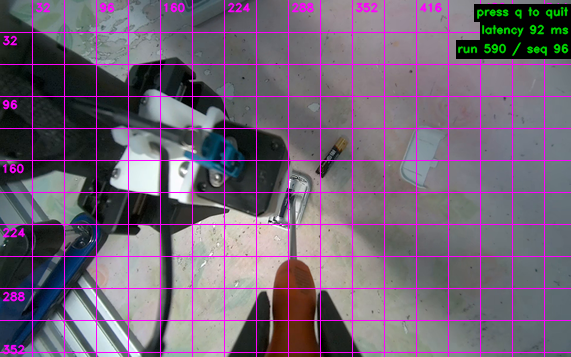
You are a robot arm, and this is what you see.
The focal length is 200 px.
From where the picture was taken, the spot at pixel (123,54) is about 24.1 centimetres away.
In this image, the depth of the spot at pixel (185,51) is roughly 23.4 centimetres.
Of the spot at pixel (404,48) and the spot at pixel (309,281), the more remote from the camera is the spot at pixel (404,48).
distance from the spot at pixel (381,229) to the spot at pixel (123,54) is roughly 35.1 centimetres
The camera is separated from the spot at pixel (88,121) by 9.5 centimetres.
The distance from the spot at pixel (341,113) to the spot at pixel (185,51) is 19.2 centimetres.
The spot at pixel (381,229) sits 20.7 centimetres from the camera.
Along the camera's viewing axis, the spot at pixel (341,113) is 21.6 centimetres out.
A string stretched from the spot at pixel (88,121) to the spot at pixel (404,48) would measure 27.2 centimetres.
